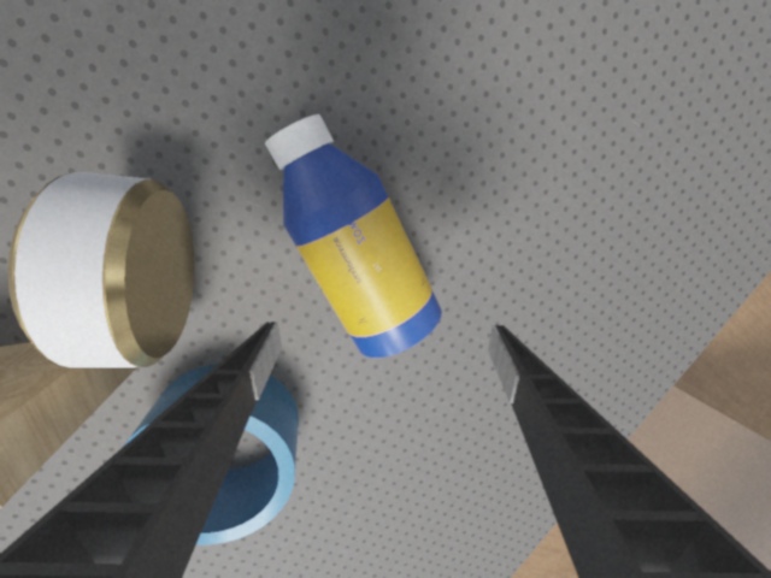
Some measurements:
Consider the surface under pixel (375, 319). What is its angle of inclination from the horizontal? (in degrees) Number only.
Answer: 20
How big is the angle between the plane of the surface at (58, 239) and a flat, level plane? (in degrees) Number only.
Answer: 28
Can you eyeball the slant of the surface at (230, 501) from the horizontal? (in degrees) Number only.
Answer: 90
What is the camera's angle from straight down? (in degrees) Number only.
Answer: 20
